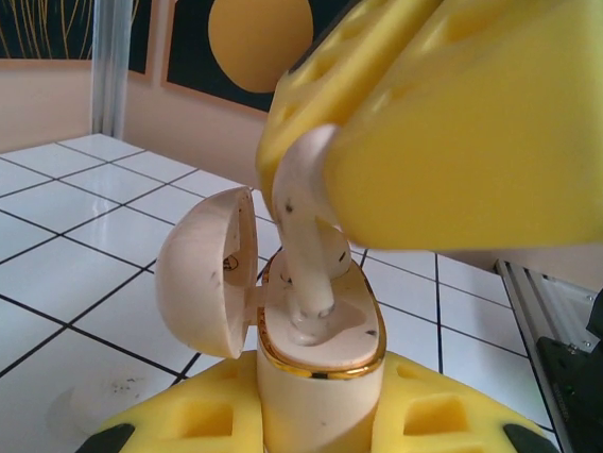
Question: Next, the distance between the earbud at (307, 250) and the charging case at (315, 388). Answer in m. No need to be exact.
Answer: That's roughly 0.02 meters.

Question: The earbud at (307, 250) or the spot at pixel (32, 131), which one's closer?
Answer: I'd say the earbud at (307, 250).

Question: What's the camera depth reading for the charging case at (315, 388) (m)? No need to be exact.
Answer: Maybe 0.06 meters.

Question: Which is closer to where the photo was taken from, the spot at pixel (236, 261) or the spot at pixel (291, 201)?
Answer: It looks like the spot at pixel (291, 201) is nearer.

